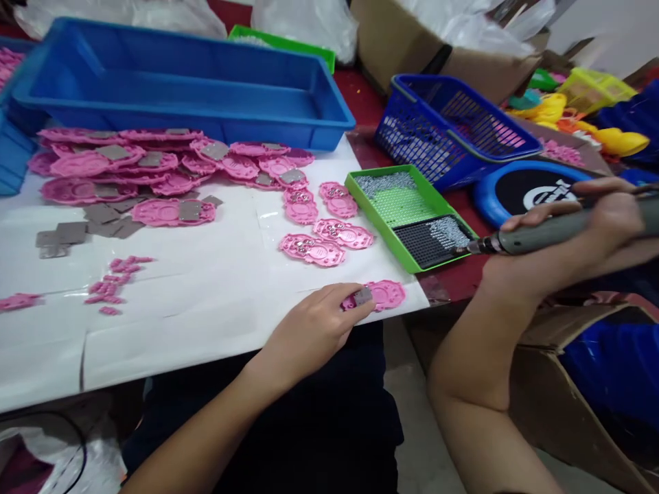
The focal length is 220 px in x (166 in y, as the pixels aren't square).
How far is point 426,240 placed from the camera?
350mm

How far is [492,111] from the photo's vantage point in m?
0.399

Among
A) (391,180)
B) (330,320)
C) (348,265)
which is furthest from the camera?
(391,180)

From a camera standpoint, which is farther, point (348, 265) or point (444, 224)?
point (444, 224)

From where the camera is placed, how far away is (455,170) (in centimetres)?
36.5

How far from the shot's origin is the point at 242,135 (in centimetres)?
35.6

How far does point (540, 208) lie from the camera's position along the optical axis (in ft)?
0.593

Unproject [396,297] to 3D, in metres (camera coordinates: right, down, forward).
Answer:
(0.096, 0.097, 0.312)

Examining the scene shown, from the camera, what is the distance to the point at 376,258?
0.336 meters

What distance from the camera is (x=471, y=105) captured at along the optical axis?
16.63 inches

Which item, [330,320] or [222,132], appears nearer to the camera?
[330,320]

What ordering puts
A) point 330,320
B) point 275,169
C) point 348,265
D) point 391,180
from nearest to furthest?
point 330,320 < point 348,265 < point 275,169 < point 391,180

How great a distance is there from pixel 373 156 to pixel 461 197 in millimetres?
220

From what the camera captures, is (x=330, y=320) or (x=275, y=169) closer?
(x=330, y=320)

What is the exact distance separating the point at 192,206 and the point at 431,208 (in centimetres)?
39.3

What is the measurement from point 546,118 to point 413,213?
0.702 metres

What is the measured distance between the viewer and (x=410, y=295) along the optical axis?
1.056 ft

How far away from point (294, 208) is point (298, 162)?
13.2 centimetres

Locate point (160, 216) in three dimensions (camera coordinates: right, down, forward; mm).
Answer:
(-228, -54, 292)

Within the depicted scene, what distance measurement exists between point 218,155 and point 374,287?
0.341m

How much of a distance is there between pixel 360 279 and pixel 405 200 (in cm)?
21.7

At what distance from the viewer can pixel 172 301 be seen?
0.249 metres

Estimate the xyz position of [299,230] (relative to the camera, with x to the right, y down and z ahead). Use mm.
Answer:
(-44, -33, 328)
